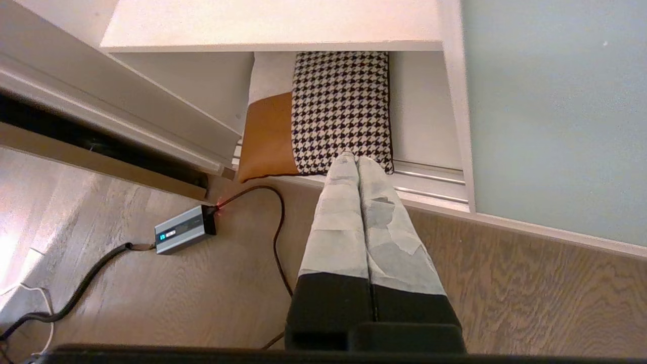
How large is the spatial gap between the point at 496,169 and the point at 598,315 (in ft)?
1.747

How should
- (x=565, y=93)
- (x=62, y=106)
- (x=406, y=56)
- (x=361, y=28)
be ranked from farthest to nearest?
(x=406, y=56) > (x=62, y=106) > (x=361, y=28) > (x=565, y=93)

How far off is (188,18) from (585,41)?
1.849ft

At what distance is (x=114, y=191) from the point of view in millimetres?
1385

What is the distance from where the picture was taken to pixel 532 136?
0.959 feet

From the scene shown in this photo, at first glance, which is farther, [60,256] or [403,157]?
[60,256]

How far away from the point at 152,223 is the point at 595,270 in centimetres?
136.1

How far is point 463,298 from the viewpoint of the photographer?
0.767 m

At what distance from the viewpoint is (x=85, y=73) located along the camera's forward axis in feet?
2.171

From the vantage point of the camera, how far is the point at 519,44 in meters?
0.184

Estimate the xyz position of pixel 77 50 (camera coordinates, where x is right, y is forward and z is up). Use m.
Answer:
(-0.494, 0.637, 0.263)

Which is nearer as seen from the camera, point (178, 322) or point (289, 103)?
point (289, 103)

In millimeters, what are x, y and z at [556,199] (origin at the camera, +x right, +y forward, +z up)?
(331, 461, -23)

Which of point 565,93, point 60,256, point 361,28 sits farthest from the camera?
point 60,256

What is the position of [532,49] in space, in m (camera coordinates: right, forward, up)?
(0.119, 0.185, 0.077)

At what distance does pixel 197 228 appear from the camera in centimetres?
107.3

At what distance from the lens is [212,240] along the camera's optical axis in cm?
110.3

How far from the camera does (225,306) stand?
3.334 ft

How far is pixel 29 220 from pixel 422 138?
1926mm

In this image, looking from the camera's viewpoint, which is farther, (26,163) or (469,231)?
(26,163)

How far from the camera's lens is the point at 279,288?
3.137 feet

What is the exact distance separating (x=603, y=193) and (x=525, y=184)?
8.2 cm

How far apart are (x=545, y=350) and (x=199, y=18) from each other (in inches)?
36.89
